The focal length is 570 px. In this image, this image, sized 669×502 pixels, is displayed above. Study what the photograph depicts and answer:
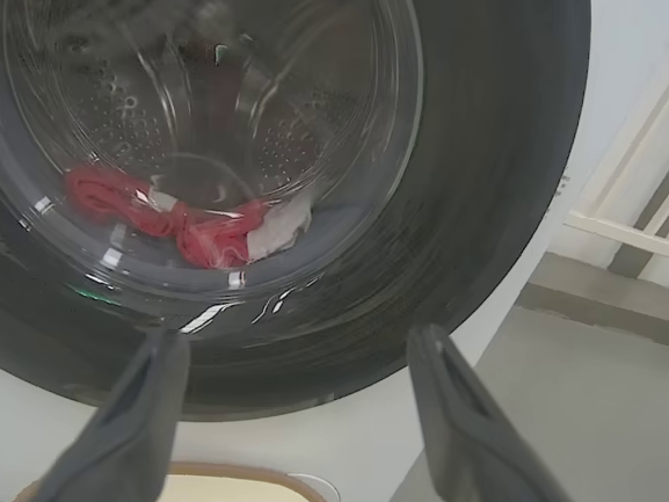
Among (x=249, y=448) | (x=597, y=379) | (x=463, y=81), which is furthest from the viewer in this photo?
(x=597, y=379)

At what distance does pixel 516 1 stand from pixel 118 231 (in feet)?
1.061

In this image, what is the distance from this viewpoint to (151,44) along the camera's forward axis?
39.3 centimetres

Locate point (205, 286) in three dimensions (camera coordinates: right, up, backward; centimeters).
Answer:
(-10.1, -2.9, -43.7)

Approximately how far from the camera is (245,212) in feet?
1.526

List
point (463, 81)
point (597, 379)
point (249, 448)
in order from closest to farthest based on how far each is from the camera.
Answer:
1. point (463, 81)
2. point (249, 448)
3. point (597, 379)

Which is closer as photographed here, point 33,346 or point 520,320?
point 33,346

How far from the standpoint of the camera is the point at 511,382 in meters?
1.036

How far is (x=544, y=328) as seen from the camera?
127.5 centimetres

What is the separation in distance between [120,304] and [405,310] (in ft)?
0.683

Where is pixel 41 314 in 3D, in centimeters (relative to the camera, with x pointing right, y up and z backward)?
(-20.5, -4.5, -38.0)

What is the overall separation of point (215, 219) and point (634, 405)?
100.9 cm

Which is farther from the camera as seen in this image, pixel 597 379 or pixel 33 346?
pixel 597 379

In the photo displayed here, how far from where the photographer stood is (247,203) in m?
0.466

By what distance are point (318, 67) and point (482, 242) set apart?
0.542ft

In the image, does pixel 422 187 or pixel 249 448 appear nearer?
pixel 422 187

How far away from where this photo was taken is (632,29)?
0.370 meters

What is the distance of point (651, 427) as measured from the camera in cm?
107.4

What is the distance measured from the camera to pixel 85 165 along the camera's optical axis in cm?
43.6

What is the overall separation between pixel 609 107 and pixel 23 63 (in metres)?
0.411

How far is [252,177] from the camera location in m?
0.457

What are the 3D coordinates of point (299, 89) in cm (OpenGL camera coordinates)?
(-2.5, 11.8, -41.0)
